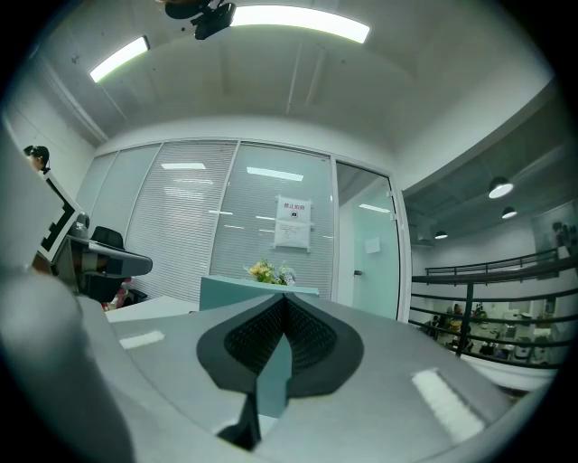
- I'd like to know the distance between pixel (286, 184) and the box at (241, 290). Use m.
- 1.19 meters or so.
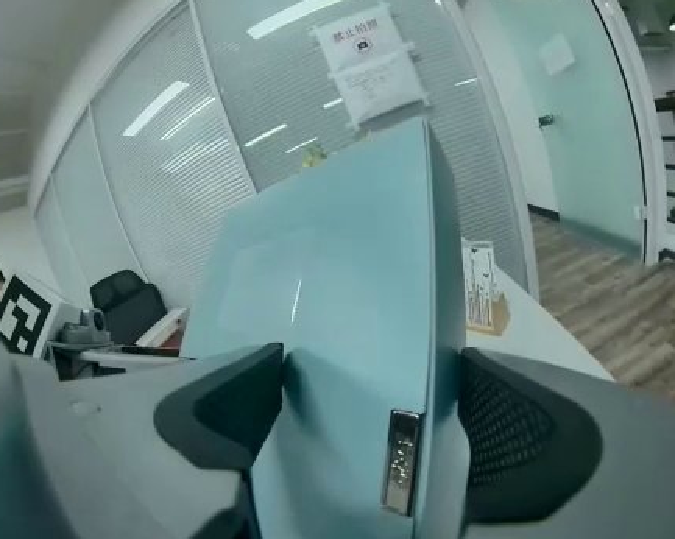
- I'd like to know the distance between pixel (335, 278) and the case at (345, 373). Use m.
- 0.04 meters or so.
